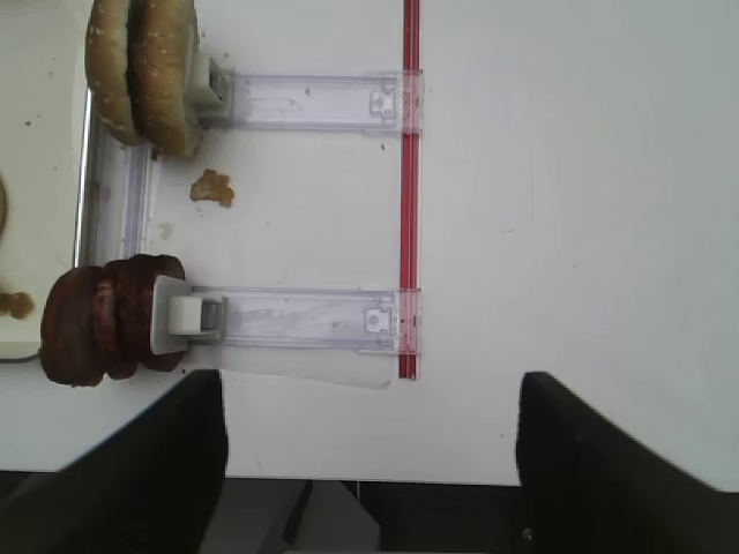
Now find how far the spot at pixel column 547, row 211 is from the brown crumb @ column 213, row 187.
roughly 20 cm
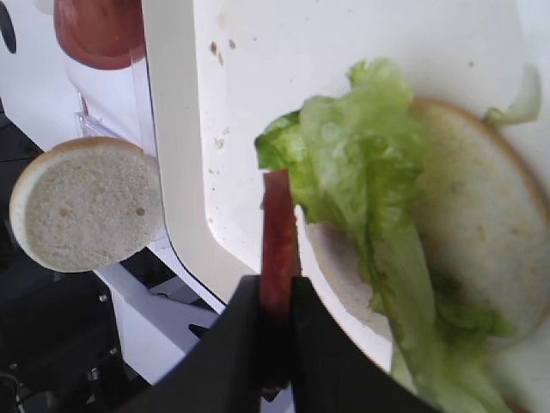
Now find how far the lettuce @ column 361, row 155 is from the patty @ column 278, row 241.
roughly 3 cm
